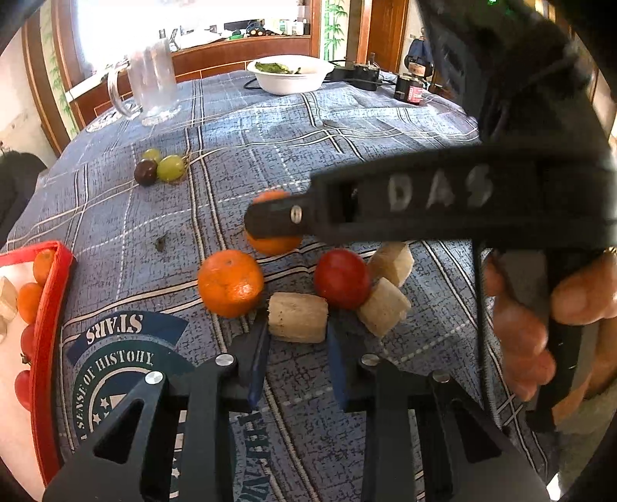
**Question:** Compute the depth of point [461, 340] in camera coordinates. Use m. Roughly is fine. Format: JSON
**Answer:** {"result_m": 0.12}

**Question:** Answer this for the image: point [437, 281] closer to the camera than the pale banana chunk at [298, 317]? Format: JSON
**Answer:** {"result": false}

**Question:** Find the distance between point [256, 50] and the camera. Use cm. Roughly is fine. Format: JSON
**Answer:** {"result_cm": 74}

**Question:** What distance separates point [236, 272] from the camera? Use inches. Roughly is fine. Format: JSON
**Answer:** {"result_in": 5}

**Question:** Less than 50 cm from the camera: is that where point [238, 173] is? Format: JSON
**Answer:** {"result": true}

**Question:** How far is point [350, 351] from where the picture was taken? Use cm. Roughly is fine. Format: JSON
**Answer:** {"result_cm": 9}

